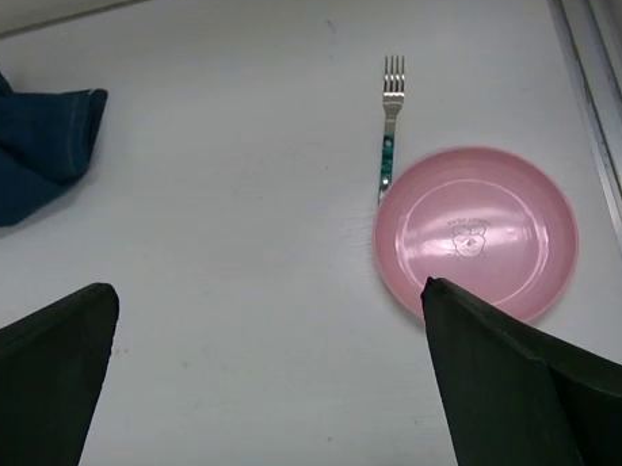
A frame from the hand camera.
Operator: Say the depth of the point at (x=80, y=342). Use millimeters. No need to be exact. Digits only.
Robot: 122
Operator: Identify whichever of the plate at (x=474, y=232) and the point at (x=81, y=58) lies farther from the camera.
Robot: point at (x=81, y=58)
Operator: Where along the depth axis is the point at (x=114, y=42), counting from the camera (millimeters)? No need to be exact. Digits only.
Robot: 766
Operator: Using depth, how far is the point at (x=132, y=275) from the plate at (x=474, y=232) (millimeters)? No need to be exact. Digits only.
Robot: 401
Operator: How far apart are the point at (x=81, y=58) and the point at (x=488, y=23) in real space, point to point (millimeters)? No need to be exact. Digits only.
Robot: 567
Operator: Of the point at (x=617, y=33) and the point at (x=118, y=56), which one is farther from the camera?
Robot: point at (x=118, y=56)
